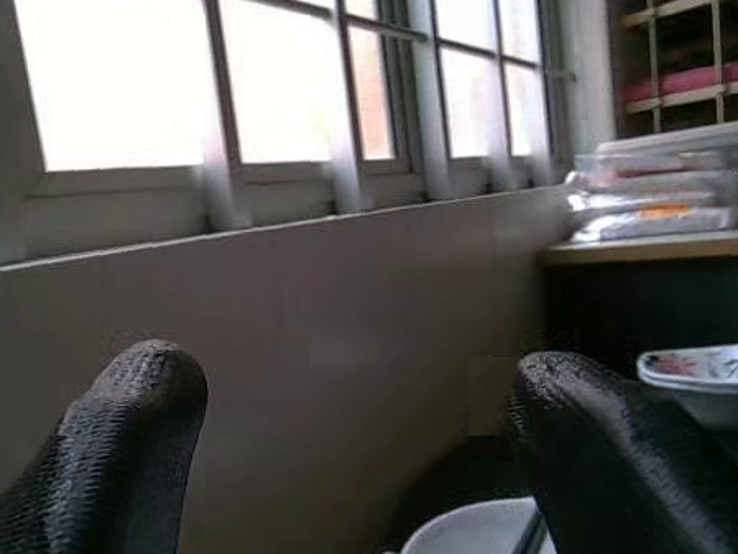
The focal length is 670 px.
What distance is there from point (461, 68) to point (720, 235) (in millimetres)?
394

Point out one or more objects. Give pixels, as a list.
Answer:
- barred window [114,58]

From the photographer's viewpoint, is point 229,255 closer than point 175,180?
Yes

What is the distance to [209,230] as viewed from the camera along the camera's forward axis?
0.533 metres

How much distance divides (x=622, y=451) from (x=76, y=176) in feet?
1.413

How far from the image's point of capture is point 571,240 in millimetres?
975

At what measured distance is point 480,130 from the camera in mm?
987

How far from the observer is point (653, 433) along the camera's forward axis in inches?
2.86

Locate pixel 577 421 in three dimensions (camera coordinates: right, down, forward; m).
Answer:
(0.025, 0.018, 0.082)

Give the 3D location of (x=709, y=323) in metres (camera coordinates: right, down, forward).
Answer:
(0.420, 0.058, 0.859)

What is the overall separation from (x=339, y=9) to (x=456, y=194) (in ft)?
1.001

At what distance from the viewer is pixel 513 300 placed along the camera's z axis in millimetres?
850

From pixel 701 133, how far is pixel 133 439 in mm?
1158

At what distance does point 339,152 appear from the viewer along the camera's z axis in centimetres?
67.1

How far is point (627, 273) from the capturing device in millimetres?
886

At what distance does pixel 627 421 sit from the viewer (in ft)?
0.249

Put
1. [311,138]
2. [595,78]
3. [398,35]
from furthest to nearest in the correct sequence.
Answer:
1. [595,78]
2. [398,35]
3. [311,138]

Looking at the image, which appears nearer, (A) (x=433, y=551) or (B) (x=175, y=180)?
(A) (x=433, y=551)
